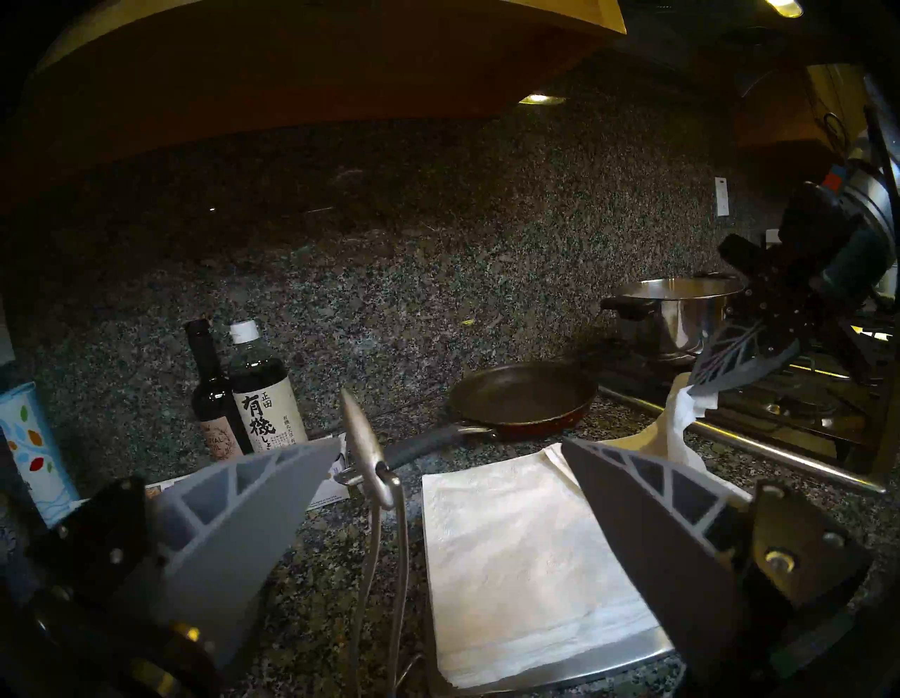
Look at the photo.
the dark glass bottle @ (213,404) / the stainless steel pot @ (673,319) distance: 63.4 cm
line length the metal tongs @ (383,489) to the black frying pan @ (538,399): 40.1 cm
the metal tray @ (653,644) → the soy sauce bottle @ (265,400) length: 41.8 cm
